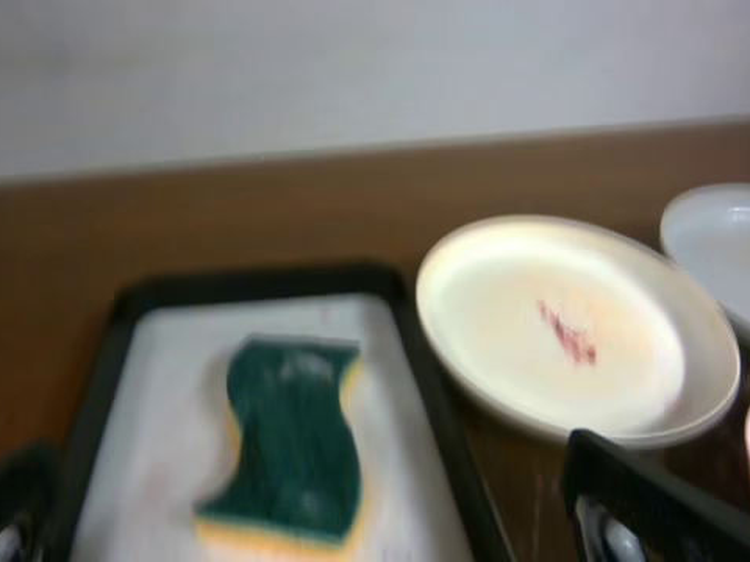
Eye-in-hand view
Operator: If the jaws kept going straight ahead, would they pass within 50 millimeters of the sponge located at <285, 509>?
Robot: No
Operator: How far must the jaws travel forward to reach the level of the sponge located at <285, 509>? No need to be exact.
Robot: 8 centimeters
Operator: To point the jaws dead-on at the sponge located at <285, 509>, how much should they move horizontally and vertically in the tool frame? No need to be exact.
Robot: Left: 1 centimeter, down: 11 centimeters
